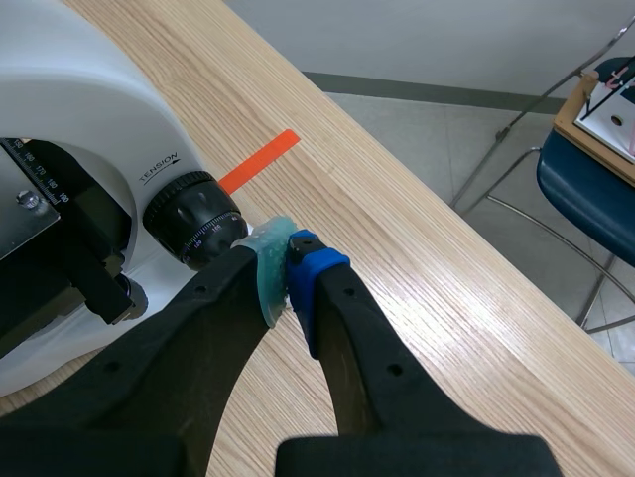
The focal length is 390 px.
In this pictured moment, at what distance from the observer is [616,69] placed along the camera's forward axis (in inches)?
35.73

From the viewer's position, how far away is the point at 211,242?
24.4cm

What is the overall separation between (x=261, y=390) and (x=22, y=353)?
0.606 ft

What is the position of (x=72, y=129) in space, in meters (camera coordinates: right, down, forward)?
(-0.110, -0.047, 0.168)

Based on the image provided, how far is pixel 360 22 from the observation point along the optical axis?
1.107m

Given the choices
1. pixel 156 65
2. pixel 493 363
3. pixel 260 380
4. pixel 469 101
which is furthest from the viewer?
pixel 469 101

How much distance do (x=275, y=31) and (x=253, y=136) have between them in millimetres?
816

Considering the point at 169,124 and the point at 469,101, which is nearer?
the point at 169,124

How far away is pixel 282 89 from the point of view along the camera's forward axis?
0.466m

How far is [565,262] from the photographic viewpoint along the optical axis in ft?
4.251

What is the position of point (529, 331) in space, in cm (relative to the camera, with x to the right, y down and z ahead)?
(21.6, 10.0, 40.6)

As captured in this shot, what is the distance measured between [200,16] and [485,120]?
1.214 m

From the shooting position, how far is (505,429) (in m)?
0.368

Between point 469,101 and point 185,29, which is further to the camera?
point 469,101

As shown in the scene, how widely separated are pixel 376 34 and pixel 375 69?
0.136m

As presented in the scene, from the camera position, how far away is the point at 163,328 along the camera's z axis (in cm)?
7.4

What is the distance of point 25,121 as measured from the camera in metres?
0.150

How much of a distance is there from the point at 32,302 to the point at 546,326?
17.48 inches

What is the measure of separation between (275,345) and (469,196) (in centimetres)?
112.1

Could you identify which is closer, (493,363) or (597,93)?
(493,363)

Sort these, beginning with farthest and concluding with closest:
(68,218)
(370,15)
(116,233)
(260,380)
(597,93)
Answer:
(370,15) > (597,93) > (260,380) > (116,233) > (68,218)

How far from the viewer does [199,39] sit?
1.561 ft

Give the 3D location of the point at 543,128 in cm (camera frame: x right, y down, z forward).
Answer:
(82.8, -40.6, 145.1)
